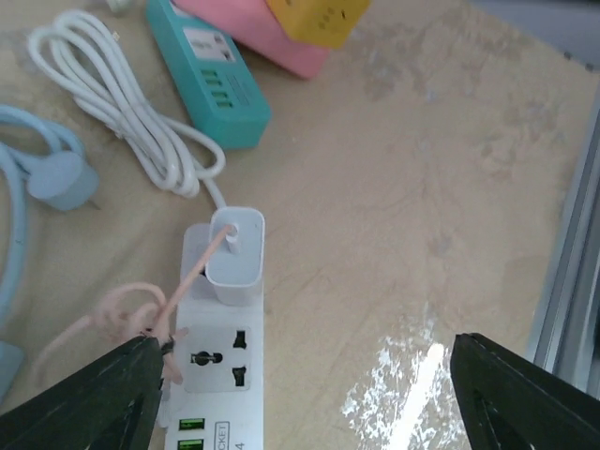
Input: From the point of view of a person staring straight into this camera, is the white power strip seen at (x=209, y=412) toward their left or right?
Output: right
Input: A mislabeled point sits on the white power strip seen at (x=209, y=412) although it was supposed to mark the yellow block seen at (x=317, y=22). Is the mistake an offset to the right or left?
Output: left
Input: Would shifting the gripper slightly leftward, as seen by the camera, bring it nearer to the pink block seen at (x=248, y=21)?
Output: yes
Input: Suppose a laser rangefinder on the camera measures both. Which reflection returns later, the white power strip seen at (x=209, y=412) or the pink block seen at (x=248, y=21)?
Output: the pink block
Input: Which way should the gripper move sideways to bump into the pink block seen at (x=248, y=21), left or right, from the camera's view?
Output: left
